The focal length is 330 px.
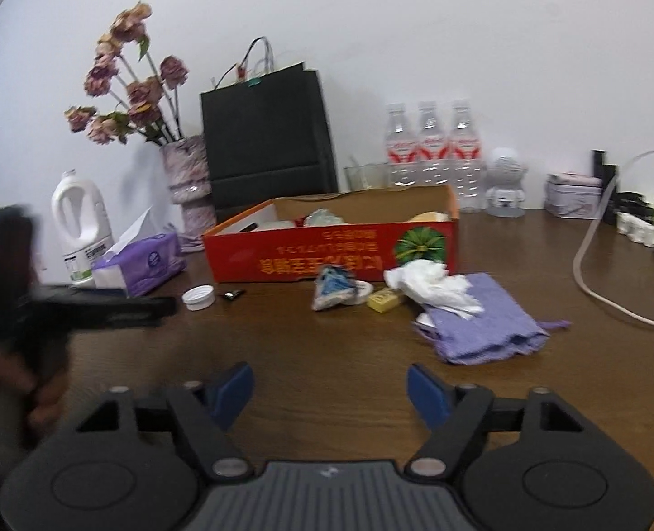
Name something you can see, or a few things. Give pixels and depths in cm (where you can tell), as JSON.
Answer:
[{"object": "purple cloth pouch", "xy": [488, 324], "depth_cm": 23.7}, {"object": "white cable", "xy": [578, 267]}]

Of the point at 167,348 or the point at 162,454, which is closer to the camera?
the point at 162,454

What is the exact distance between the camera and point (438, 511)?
41 mm

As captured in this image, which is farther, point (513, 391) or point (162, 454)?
point (513, 391)

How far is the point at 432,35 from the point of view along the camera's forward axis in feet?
1.711

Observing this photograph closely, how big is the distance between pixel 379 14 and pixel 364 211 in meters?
0.418

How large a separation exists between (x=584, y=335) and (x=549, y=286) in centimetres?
9.3

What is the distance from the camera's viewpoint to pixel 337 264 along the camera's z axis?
14.89 inches

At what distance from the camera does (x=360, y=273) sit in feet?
1.230

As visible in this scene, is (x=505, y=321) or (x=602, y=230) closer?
(x=505, y=321)

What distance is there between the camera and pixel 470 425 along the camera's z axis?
0.067 m

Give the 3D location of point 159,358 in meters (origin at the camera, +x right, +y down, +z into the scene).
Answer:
(-0.165, 0.088, 0.291)

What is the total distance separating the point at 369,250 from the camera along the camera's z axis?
1.184 ft

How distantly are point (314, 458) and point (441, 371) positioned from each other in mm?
108

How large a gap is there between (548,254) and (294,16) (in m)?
0.665

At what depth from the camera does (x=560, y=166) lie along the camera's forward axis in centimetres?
53.8

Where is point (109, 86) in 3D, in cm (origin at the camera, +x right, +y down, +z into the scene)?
(-50.7, -43.2, 58.8)

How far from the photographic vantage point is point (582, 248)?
378 mm
